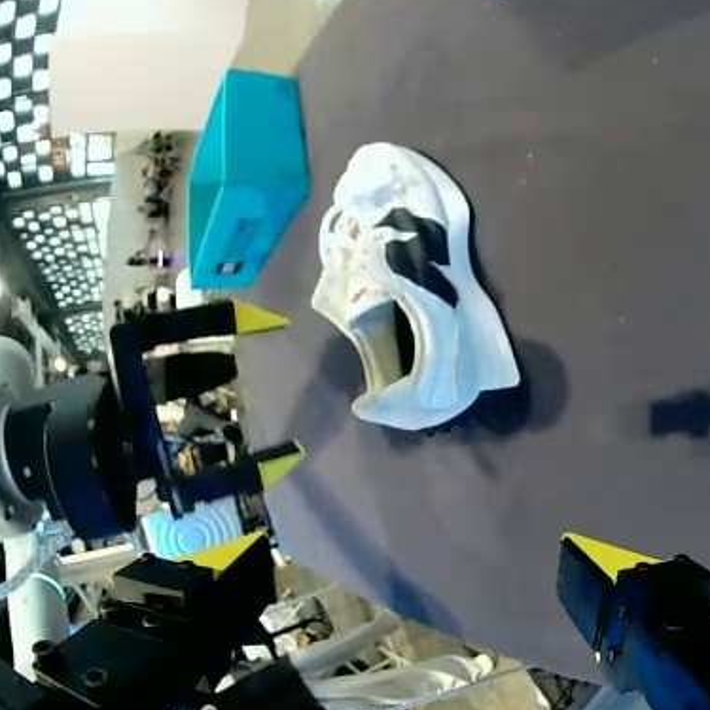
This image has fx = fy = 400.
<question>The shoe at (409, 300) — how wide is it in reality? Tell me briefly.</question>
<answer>132mm or so.</answer>
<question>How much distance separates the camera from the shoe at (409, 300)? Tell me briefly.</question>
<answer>Looks like 271mm.</answer>
